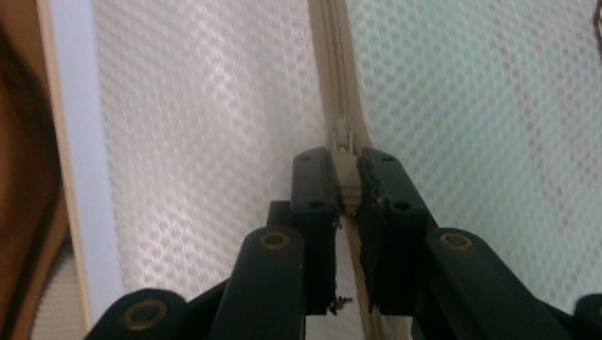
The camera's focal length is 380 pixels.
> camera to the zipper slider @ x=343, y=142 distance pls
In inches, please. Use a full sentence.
The zipper slider @ x=343, y=142 sits 4 inches from the camera.
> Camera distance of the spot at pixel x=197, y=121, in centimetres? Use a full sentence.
The range from the camera to the spot at pixel x=197, y=121 is 13 centimetres.
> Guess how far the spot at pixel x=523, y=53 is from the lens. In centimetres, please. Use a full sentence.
The spot at pixel x=523, y=53 appears at a camera distance of 14 centimetres.
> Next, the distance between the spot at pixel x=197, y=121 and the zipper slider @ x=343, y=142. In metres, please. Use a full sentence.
Measured point to point, the spot at pixel x=197, y=121 and the zipper slider @ x=343, y=142 are 0.06 metres apart.
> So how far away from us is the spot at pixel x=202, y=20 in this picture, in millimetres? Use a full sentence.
The spot at pixel x=202, y=20 has a depth from the camera of 133 millimetres.
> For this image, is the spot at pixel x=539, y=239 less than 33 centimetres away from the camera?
Yep
